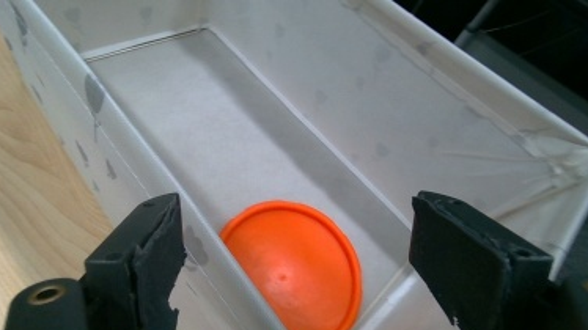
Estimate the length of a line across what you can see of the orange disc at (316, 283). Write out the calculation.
Physical size: about 15.1 cm
Endpoints: (258, 203), (350, 329)
Apparent size = sqrt((350 - 258)^2 + (329 - 203)^2) = 156 px
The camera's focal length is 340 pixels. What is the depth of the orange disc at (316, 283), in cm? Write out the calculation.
Depth = focal length * physical size / apparent size = 340 * 15.1 / 156 = 32.9 cm
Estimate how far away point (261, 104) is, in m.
0.46
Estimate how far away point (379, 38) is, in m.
0.34
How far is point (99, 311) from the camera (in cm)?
6.4
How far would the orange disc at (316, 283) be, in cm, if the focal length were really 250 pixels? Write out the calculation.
Depth = focal length * physical size / apparent size = 250 * 15.1 / 156 = 24.2 cm
